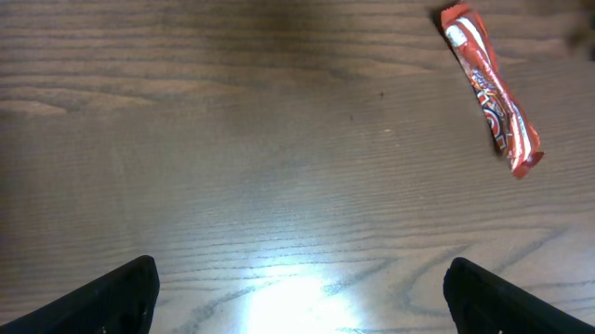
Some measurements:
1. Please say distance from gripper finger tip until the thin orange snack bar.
about 31.9 cm
